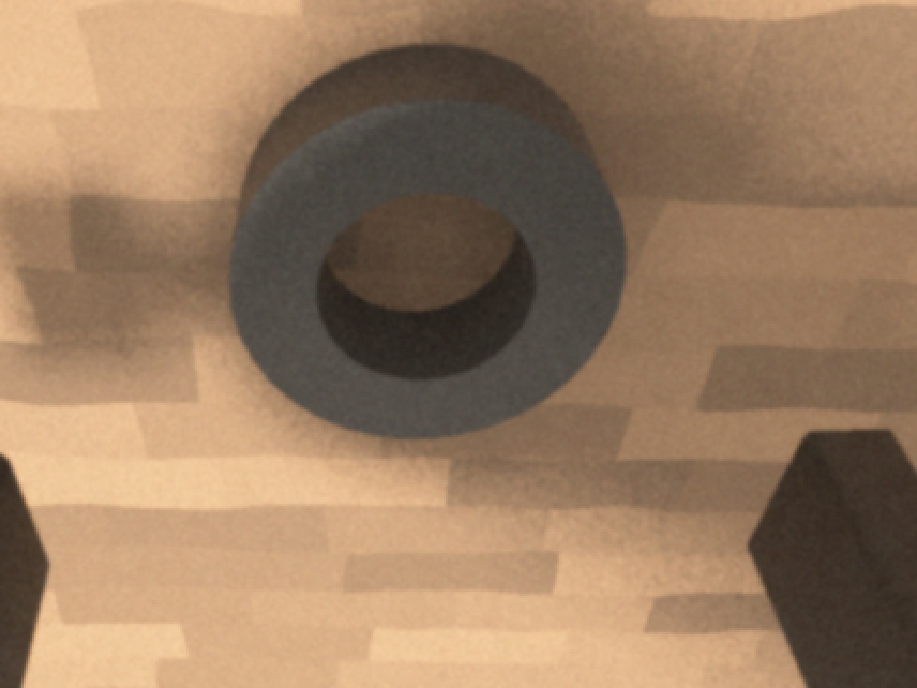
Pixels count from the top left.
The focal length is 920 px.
- the point at (765,271) separation from fingertips: 0.083 meters
- the point at (275,519) forward distance from tips along the gripper's axis: 0.051 meters
- gripper lateral delta to the roll of tape at (414,146): 0.003 meters to the right
- the point at (669,551) side relative to gripper (left/right): right
- measured depth of the roll of tape at (414,146): 0.119 meters
- the point at (275,519) lateral offset relative to the gripper: 0.019 meters to the left
- forward distance from the gripper tips along the gripper's axis to the point at (669,551): 0.047 meters
